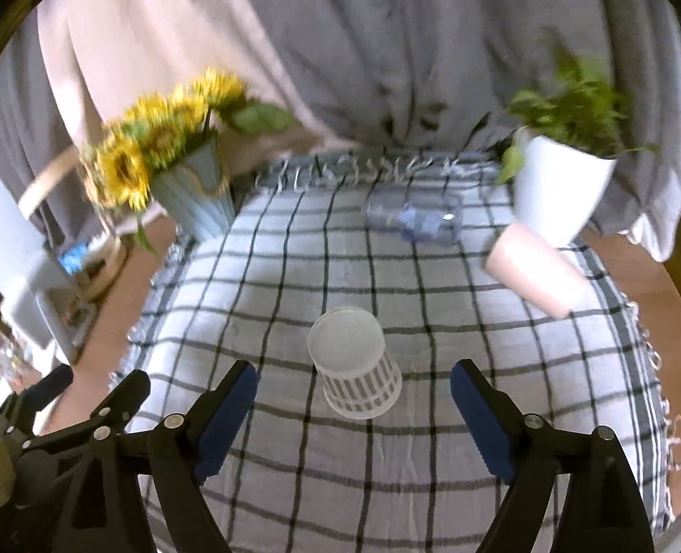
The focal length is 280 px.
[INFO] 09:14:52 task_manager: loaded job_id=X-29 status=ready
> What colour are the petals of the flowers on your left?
The petals are yellow.
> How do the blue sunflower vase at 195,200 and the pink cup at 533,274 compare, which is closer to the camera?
pink cup
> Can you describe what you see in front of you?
I see a table covered with a fringed cloth, with an upright slotted cup in the middle and two cylindrical objects lying on their sides further back. A container of sunflowers stands at the back left and a leafy potted plant at the back right, with curtains behind them. My gripper's two fingers reach in from the bottom of the view.
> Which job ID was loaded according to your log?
X-29
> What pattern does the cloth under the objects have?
Dark checked lines
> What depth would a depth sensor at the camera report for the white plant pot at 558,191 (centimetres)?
25.6
